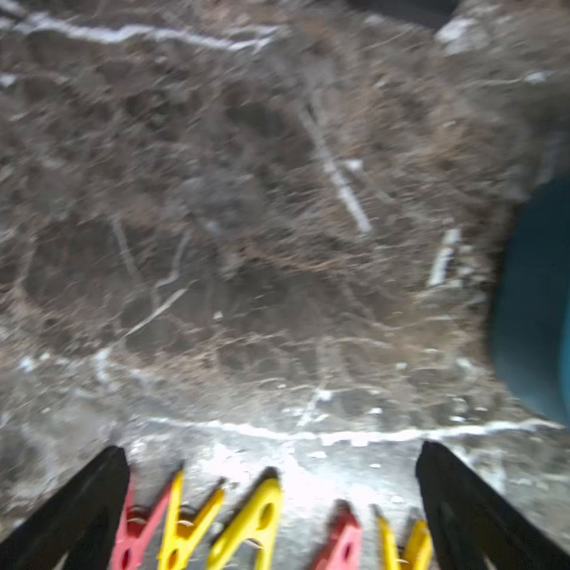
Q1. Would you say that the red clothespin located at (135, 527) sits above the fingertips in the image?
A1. no

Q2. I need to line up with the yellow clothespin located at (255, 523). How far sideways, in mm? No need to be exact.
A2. left 7 mm

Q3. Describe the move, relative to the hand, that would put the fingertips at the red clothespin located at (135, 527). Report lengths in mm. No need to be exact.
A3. left 76 mm, down 115 mm, forward 41 mm

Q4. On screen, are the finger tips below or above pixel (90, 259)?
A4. below

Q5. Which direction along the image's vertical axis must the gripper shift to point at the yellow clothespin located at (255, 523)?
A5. down

